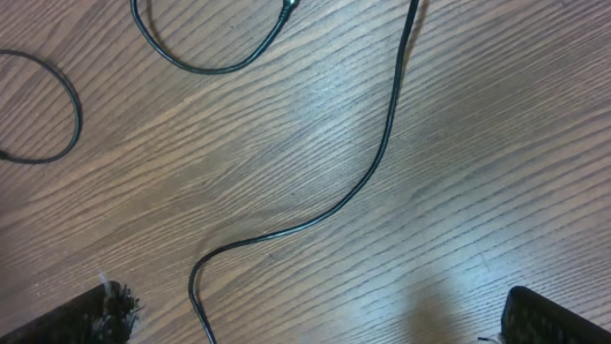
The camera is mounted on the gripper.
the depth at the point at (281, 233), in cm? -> 32.2 centimetres.
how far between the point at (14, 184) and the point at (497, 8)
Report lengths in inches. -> 19.3 inches.
